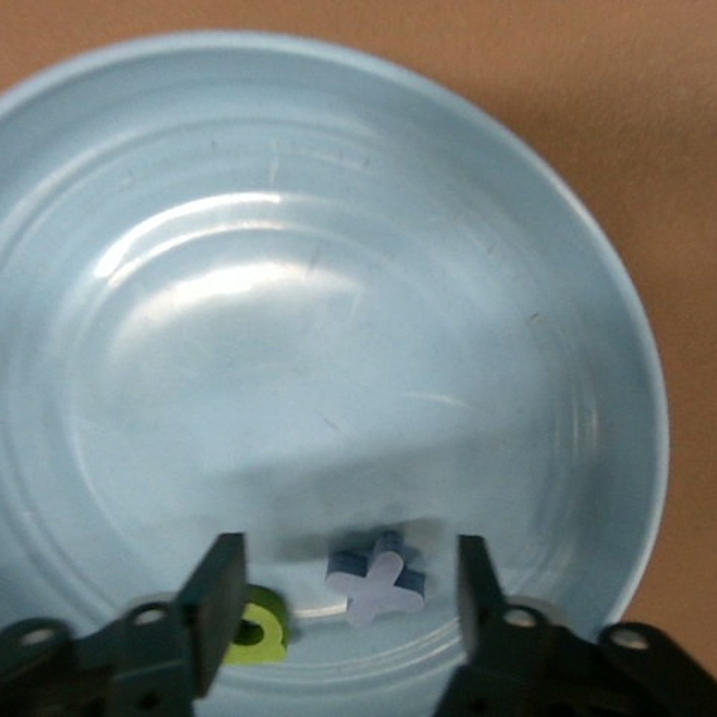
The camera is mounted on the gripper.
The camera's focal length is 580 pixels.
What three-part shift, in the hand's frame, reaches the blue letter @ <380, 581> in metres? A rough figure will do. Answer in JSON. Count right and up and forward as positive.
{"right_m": 0.01, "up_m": 0.00, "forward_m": 0.00}
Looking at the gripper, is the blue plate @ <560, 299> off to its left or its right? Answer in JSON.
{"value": "right"}
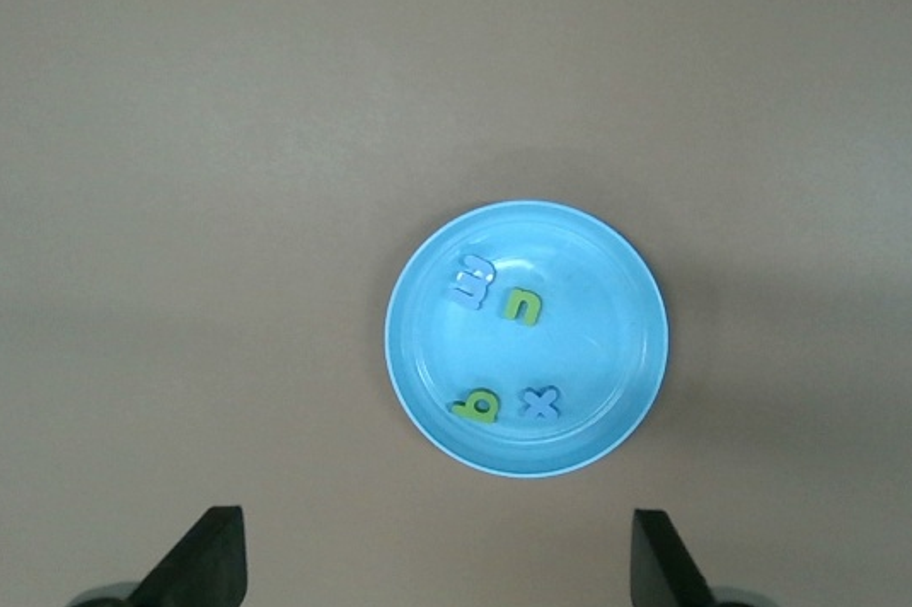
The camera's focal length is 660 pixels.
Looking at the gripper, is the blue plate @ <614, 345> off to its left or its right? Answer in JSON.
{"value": "right"}
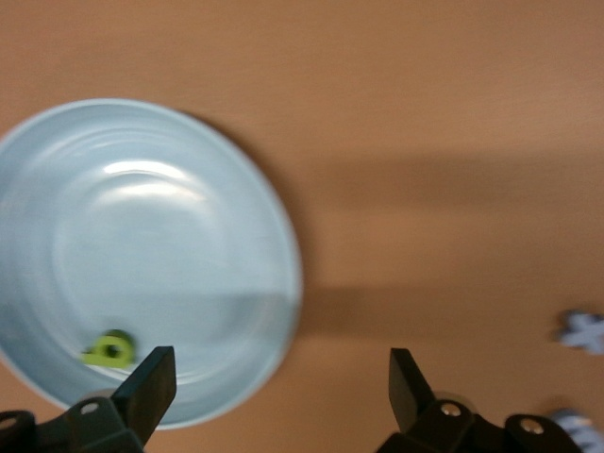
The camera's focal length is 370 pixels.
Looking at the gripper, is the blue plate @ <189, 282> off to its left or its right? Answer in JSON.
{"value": "left"}
